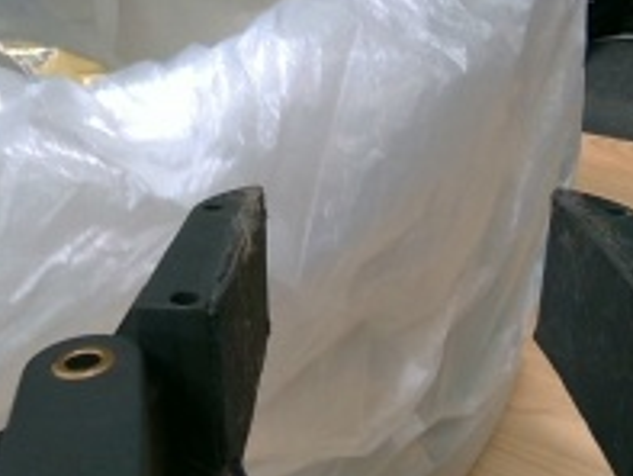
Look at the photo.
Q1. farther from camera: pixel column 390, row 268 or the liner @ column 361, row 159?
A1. pixel column 390, row 268

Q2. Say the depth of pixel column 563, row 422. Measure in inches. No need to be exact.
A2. 13in

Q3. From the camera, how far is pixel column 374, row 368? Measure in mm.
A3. 188mm

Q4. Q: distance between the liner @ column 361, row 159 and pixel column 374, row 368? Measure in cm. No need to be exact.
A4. 7cm

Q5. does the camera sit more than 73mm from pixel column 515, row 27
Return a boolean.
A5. true

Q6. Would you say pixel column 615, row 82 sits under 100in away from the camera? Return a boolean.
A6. true

